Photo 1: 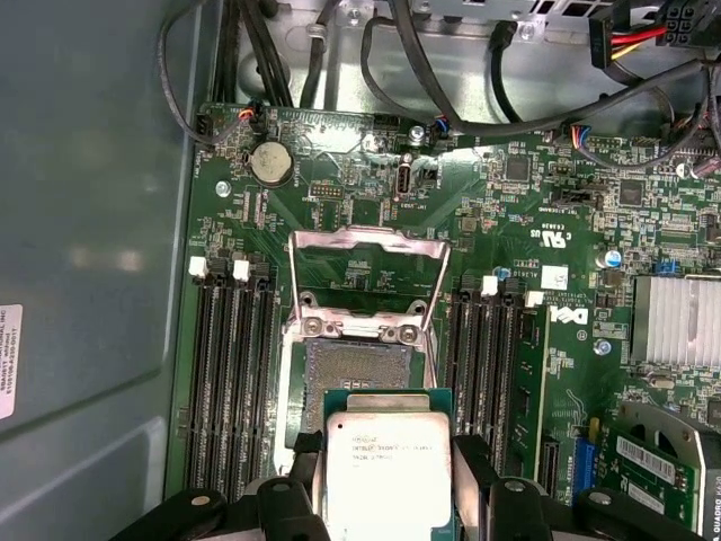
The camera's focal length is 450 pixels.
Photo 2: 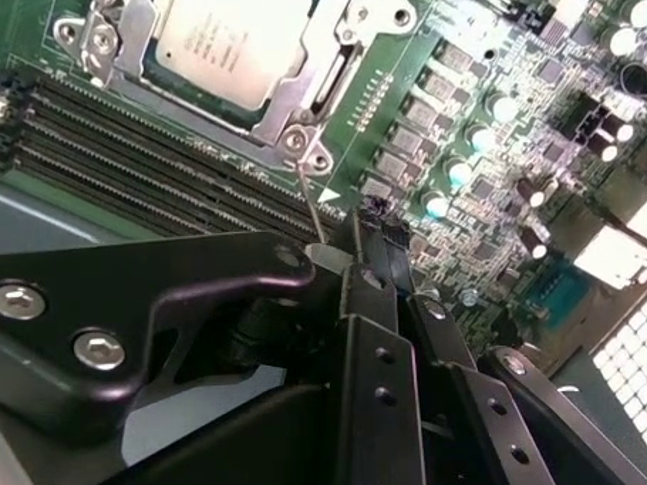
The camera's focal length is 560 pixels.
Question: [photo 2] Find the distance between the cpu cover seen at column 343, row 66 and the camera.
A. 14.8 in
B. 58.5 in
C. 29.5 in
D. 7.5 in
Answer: D

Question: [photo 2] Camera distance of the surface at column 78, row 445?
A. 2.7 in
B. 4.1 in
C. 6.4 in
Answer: A

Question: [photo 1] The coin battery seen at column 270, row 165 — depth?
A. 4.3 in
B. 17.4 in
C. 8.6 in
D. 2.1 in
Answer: C

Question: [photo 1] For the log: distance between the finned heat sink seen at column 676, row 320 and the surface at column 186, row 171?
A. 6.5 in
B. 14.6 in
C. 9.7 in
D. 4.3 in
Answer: C

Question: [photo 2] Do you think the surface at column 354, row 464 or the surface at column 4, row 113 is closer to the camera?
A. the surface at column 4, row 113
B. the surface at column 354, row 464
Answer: B

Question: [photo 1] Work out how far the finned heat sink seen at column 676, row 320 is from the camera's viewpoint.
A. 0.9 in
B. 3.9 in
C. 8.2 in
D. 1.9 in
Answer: C

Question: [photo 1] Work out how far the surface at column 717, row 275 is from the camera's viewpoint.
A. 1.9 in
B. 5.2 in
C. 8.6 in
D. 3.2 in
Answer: C

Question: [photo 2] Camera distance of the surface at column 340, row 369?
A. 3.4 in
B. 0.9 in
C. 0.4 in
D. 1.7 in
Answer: A

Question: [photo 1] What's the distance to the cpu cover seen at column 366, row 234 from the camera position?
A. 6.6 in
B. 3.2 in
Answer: A

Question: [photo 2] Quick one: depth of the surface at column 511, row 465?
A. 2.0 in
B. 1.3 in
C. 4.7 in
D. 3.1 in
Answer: D

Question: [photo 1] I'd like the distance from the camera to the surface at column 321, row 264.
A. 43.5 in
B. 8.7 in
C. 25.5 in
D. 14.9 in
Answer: B

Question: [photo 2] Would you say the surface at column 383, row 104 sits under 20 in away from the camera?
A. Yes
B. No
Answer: A

